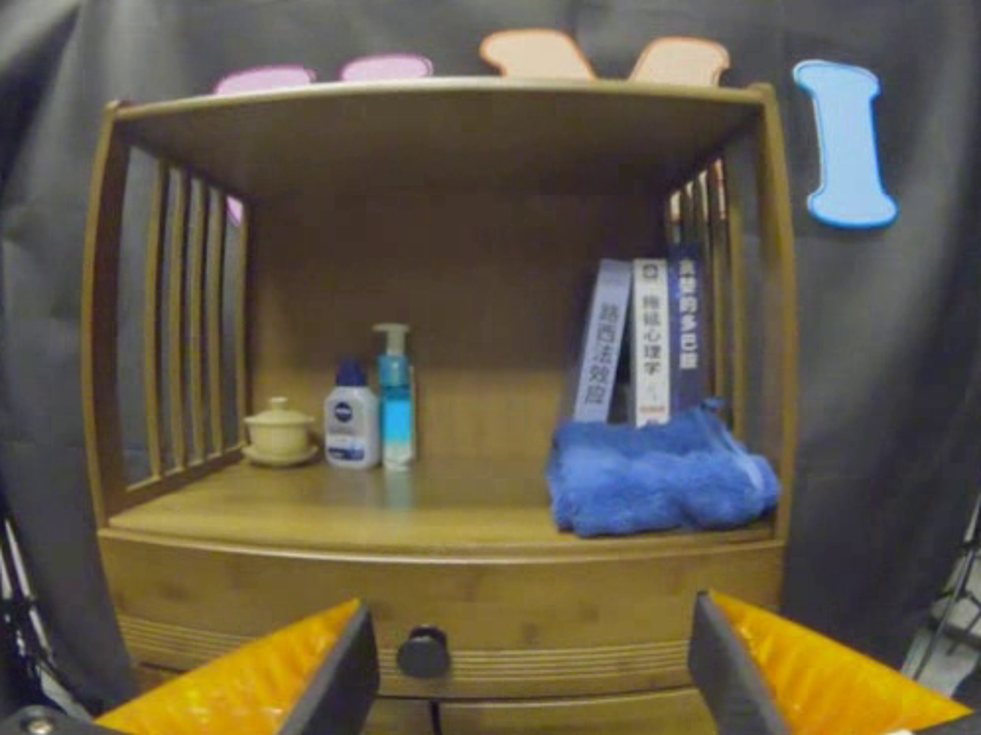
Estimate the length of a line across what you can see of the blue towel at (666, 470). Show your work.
Physical size ≈ 16.6 cm
Endpoints: (548, 479), (768, 464)
Apparent size = √((768 - 548)² + (479 - 464)²) = 221 px
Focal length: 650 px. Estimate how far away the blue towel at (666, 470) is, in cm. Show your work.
Distance = focal length × physical size / apparent size = 650 × 16.6 / 221 = 48.8 cm
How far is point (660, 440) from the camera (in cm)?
54.0
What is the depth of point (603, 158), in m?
0.643
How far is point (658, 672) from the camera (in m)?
0.437
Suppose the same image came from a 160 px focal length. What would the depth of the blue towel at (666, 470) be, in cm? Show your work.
Distance = focal length × physical size / apparent size = 160 × 16.6 / 221 = 12.0 cm
